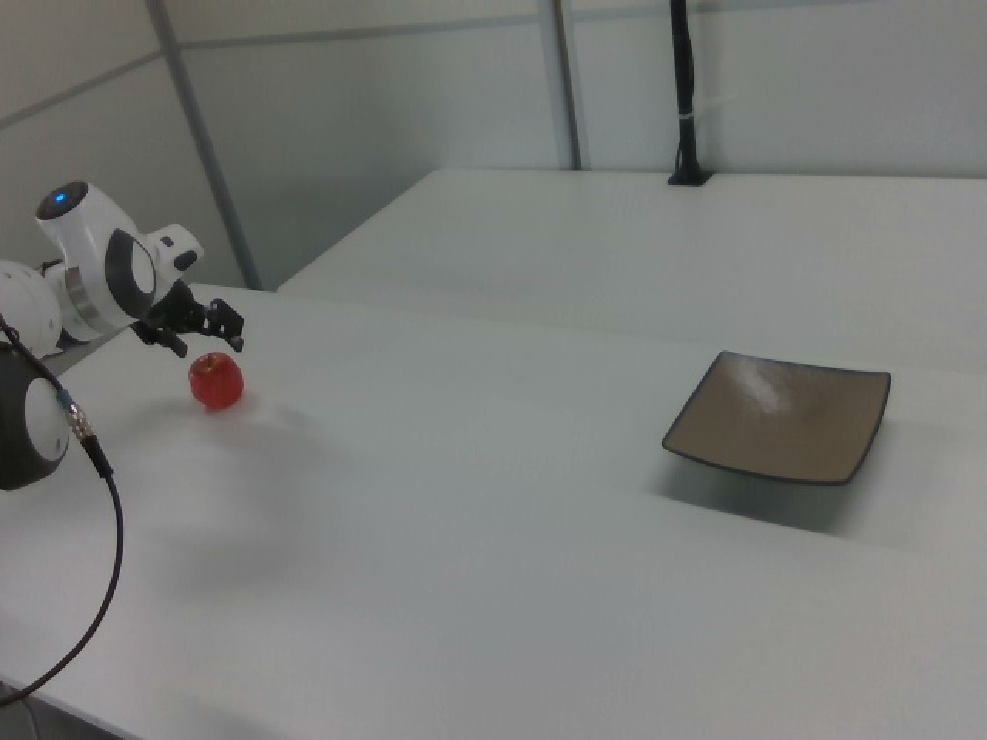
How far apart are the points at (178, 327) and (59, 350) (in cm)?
22.1
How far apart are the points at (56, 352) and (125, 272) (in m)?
0.14
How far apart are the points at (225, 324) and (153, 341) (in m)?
0.13
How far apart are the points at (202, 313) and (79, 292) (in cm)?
23.9
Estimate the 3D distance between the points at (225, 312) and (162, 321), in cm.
8.7
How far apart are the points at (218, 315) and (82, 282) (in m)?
0.24
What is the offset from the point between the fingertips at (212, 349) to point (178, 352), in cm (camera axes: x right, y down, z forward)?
-4.8, 0.5, -0.8
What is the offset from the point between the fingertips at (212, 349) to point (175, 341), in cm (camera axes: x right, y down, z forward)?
-5.0, -1.1, -1.4
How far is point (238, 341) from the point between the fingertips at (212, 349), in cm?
6.0
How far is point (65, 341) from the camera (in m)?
1.11
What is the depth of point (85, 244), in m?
1.09
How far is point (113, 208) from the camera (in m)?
1.14
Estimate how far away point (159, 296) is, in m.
1.23
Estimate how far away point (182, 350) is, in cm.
139.9
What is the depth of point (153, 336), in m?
1.36
